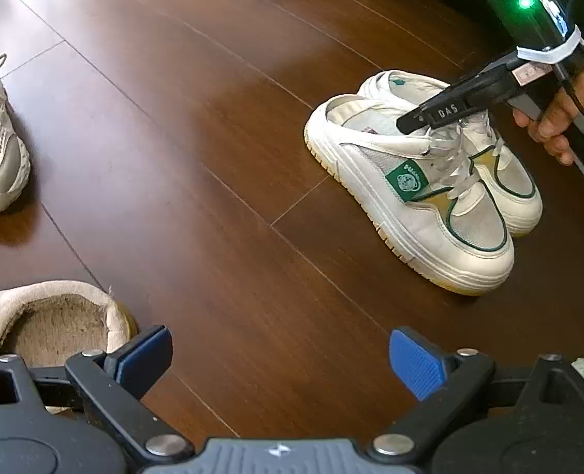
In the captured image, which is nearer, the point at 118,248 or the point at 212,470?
the point at 212,470

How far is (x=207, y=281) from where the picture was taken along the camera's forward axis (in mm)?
305

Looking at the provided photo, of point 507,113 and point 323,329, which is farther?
point 507,113

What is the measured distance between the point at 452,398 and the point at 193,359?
0.773 ft

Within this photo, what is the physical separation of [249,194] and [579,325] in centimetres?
39.0

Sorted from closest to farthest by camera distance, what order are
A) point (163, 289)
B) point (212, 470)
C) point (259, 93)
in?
point (212, 470) → point (163, 289) → point (259, 93)

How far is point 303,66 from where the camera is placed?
0.441 metres

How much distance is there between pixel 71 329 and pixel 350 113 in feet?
1.007

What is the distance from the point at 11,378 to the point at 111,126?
34.4 cm

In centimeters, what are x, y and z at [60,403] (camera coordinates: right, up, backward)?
(-6.2, -4.5, -8.3)

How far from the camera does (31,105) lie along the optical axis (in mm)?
359

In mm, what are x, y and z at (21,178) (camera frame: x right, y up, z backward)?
(-257, 58, -299)

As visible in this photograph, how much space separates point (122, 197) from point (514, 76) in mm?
326

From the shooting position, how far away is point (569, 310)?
0.347 m

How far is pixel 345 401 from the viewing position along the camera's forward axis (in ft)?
0.910

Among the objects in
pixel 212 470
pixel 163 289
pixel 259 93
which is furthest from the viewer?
pixel 259 93

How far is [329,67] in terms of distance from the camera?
44.7 cm

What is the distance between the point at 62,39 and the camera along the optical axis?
418mm

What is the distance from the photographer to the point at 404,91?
36.0 centimetres

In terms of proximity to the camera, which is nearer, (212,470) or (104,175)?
(212,470)

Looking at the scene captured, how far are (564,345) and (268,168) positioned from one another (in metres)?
0.365

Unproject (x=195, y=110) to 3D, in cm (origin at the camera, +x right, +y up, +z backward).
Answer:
(-10.1, 13.4, -38.4)

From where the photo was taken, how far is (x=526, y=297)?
0.344 metres
